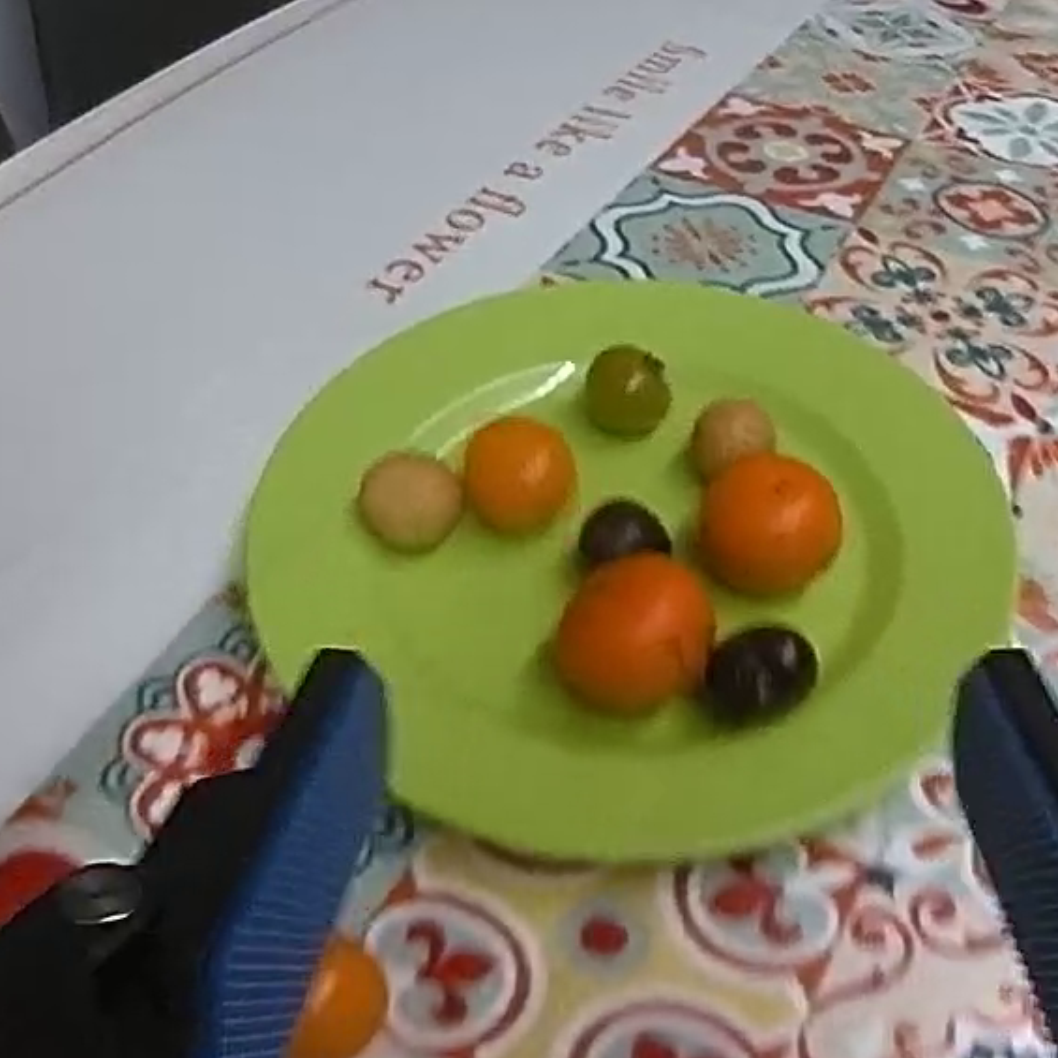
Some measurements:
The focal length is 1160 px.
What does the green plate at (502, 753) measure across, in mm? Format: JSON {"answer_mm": 212}
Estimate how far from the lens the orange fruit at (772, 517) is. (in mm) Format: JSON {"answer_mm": 305}
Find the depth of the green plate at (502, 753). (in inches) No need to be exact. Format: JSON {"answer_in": 11}
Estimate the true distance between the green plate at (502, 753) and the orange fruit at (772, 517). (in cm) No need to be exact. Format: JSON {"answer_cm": 9}
